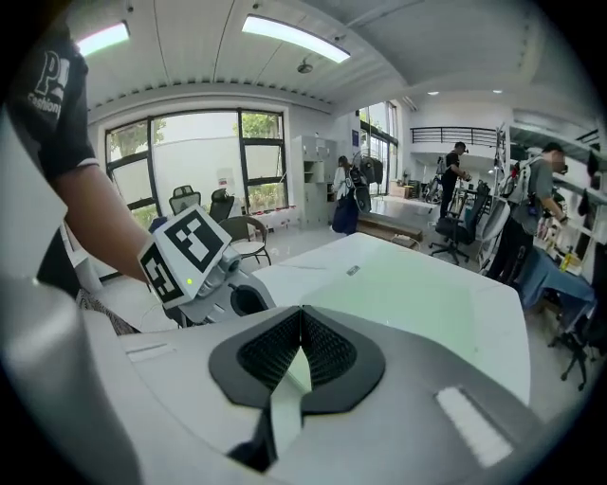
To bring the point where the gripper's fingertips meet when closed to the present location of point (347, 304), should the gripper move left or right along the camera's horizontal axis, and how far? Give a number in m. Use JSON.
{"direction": "right", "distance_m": 0.107}

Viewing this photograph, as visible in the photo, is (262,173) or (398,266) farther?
(262,173)

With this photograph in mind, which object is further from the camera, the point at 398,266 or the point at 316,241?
the point at 316,241

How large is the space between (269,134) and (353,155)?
2.346 metres

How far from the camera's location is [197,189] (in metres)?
2.276

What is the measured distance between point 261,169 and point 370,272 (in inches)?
122.58

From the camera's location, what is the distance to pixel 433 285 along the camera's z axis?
31.2 centimetres

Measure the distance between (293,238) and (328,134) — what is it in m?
2.704

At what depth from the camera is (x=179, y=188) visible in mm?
1812

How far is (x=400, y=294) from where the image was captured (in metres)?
0.312

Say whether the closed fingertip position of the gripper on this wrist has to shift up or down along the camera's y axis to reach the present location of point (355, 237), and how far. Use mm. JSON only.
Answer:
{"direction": "up", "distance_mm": 57}

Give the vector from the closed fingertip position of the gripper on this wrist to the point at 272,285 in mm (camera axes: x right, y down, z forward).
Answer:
(-79, 77, 270)

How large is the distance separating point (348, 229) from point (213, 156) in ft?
9.623

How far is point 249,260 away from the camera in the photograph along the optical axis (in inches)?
77.59

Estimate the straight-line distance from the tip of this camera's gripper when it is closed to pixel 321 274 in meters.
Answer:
0.321

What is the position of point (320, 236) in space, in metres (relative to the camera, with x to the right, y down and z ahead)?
(0.300, -0.033, 2.673)

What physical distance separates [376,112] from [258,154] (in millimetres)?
4396

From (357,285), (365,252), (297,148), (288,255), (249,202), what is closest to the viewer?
(357,285)

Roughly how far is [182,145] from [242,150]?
1147mm

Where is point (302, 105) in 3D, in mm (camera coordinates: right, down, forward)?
(-43, -2846, 2436)

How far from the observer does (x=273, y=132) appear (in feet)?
8.788

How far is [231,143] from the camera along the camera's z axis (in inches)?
91.48

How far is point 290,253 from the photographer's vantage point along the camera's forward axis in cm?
215.0

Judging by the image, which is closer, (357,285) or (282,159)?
(357,285)

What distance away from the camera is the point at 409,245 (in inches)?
72.43

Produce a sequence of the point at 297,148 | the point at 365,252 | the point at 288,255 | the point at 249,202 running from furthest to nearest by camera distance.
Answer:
the point at 249,202
the point at 297,148
the point at 288,255
the point at 365,252

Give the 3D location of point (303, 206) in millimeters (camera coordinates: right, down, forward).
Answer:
(-2, -643, 2833)
